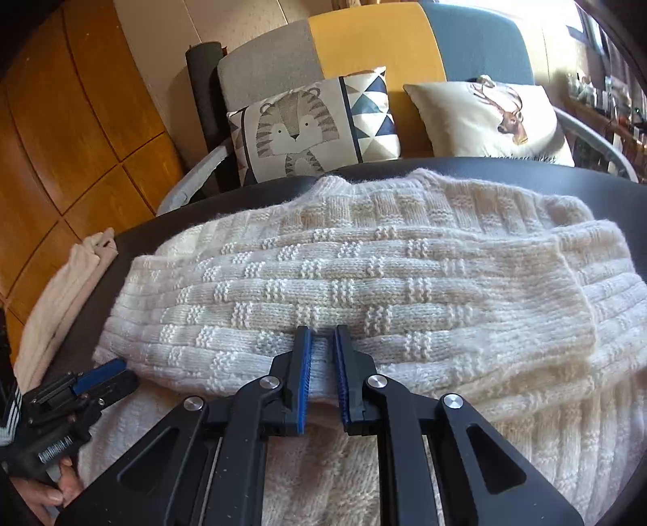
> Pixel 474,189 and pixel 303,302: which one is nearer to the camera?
pixel 303,302
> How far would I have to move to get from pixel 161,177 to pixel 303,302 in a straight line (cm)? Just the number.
127.9
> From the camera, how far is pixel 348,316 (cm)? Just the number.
12.1
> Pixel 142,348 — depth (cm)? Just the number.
14.3
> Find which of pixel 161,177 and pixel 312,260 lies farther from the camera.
pixel 161,177
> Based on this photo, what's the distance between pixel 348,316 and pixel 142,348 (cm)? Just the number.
15.0
